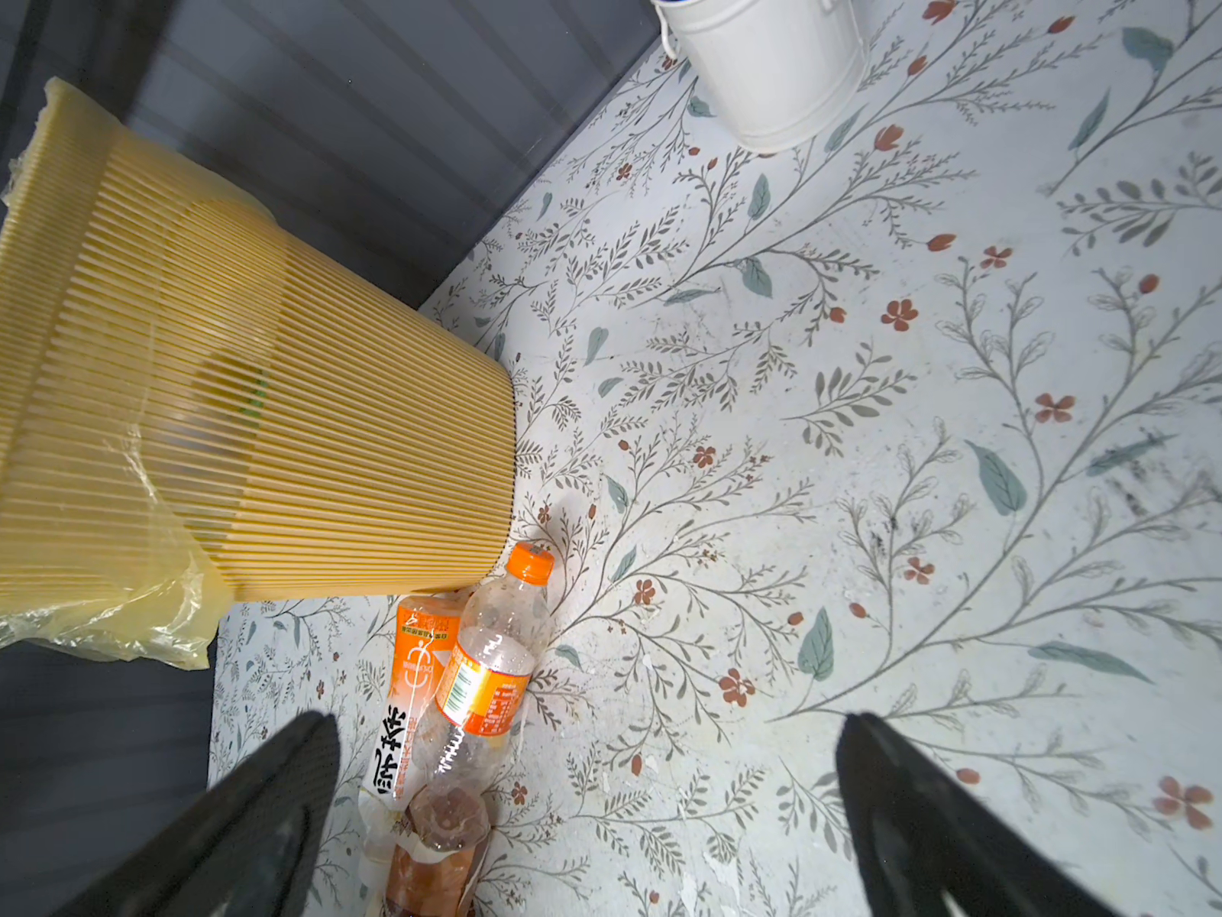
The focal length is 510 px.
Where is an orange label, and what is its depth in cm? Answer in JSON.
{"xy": [480, 695], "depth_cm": 32.9}
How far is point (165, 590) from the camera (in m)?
0.254
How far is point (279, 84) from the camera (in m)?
0.418
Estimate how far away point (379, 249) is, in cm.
55.7
